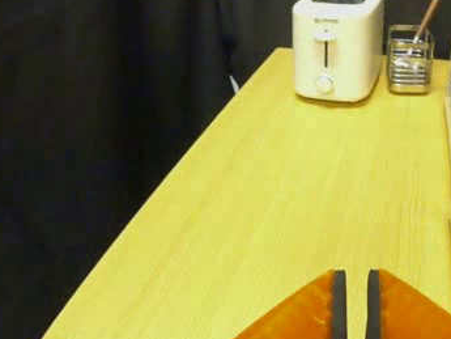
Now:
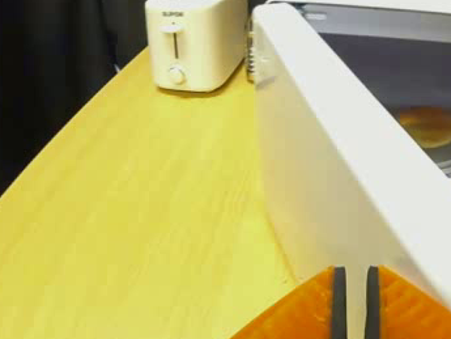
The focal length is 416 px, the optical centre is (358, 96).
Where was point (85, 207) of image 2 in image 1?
[249, 222]
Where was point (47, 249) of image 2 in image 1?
[208, 270]
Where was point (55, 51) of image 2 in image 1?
[172, 56]
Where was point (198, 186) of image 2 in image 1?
[374, 199]
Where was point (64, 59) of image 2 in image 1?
[181, 65]
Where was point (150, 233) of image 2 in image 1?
[334, 250]
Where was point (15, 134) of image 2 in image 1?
[129, 141]
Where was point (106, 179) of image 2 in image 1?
[267, 192]
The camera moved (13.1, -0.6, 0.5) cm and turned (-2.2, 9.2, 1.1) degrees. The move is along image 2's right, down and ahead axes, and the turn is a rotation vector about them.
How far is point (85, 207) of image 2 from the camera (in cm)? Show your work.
In image 1: (249, 222)
Lens distortion: too large to triangulate
Depth by eye ≈ 37.5 cm
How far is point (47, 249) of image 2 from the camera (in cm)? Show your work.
In image 1: (208, 270)
Lens distortion: too large to triangulate
Depth by eye ≈ 31.1 cm
